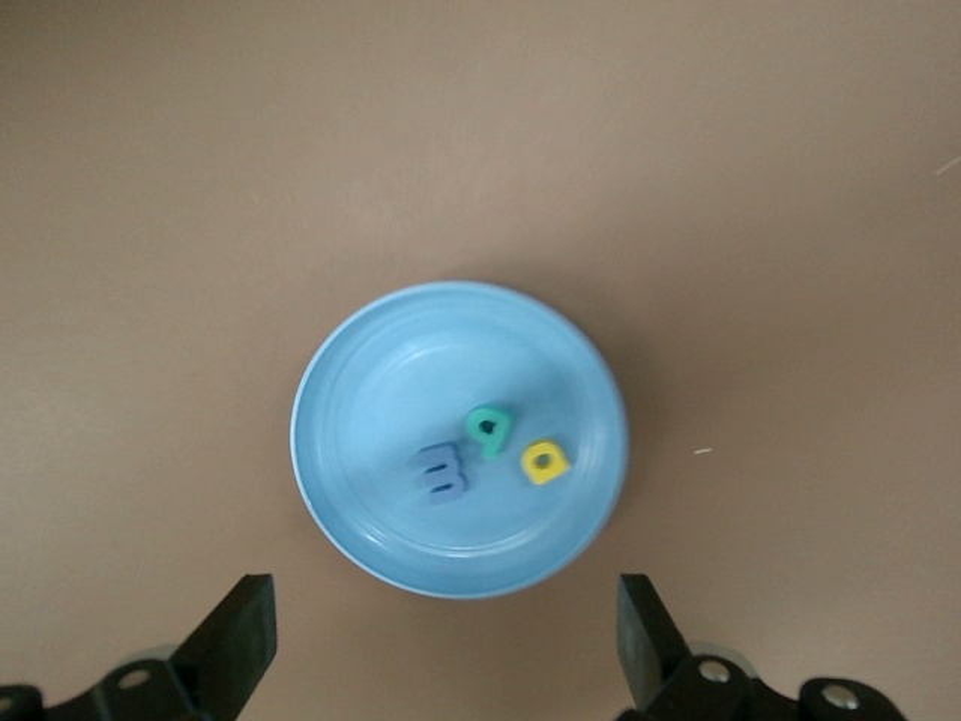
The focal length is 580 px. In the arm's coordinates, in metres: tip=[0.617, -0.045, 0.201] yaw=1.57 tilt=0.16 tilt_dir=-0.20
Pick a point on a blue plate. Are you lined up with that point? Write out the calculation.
Blue plate: pixel (436, 352)
Spot straight below the gripper: (478, 390)
Gap right in the image ≈ -0.025 m
Gap up in the image ≈ 0.024 m
Image right, in the arm's axes = (cos(yaw), sin(yaw)) = (cos(1.57), sin(1.57)) = (0.001, 1.000)
Image up, in the arm's axes = (-sin(yaw), cos(yaw)) = (-1.000, 0.001)
Move = gap right × image right + gap up × image up = -0.025 × (0.001, 1.000) + 0.024 × (-1.000, 0.001) = (-0.024, -0.025) m
Target = tip + move = (0.617, -0.045) + (-0.024, -0.025) = (0.593, -0.070) m
Length of the move = √((-0.024)² + (-0.025)²) = 0.035 m
Lined up (within 0.02 m)? 0.035 ≥ 0.02, so no
